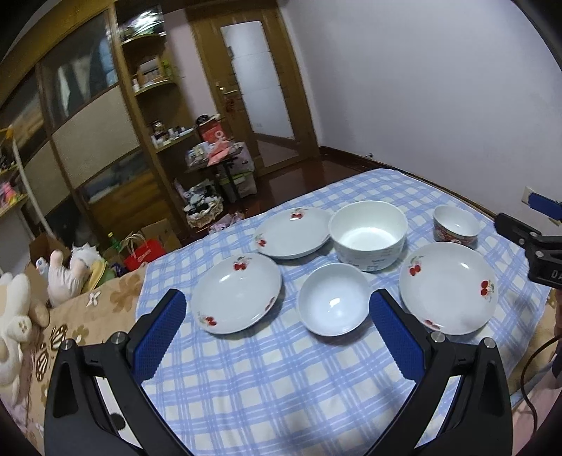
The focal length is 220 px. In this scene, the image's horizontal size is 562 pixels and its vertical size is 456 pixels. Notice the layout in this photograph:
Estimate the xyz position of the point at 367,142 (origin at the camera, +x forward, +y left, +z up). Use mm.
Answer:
(1591, -747, 717)

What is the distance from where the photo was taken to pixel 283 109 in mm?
1989

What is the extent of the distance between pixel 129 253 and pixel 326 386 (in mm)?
1198

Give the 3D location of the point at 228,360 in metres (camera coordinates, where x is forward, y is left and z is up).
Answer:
(0.296, 0.080, -0.213)

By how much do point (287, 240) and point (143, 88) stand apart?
1.363 m

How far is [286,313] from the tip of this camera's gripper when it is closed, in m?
0.241

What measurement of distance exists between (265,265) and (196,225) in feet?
3.631

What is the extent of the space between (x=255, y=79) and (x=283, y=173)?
1021 millimetres

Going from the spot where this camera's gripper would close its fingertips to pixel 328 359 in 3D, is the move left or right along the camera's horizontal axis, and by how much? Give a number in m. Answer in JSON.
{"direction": "right", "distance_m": 0.072}

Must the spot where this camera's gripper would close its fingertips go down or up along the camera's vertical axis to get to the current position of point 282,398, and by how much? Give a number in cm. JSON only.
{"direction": "down", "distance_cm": 19.8}

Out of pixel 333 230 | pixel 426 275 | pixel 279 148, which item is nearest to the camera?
pixel 426 275

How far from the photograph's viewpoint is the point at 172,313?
0.087 m

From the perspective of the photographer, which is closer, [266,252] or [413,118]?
[266,252]

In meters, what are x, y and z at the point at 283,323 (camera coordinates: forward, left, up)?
(0.333, -0.009, -0.156)

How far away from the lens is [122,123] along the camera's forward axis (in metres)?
1.009

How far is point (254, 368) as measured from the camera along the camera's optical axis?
27.8 cm

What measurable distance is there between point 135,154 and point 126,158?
3.22 inches

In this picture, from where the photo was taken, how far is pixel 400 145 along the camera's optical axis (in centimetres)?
127.8

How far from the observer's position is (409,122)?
1096 millimetres

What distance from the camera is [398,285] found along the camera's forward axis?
314mm

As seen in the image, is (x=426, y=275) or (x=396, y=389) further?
(x=426, y=275)

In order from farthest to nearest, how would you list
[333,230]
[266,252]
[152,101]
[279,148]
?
1. [279,148]
2. [152,101]
3. [266,252]
4. [333,230]

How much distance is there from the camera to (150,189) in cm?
132.5

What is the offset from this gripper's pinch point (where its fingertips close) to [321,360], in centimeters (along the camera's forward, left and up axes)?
(13.4, -6.2, -15.3)

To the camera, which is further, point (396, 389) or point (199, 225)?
point (199, 225)

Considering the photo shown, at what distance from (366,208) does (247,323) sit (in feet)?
1.067

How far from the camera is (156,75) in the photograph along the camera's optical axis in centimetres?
108.8
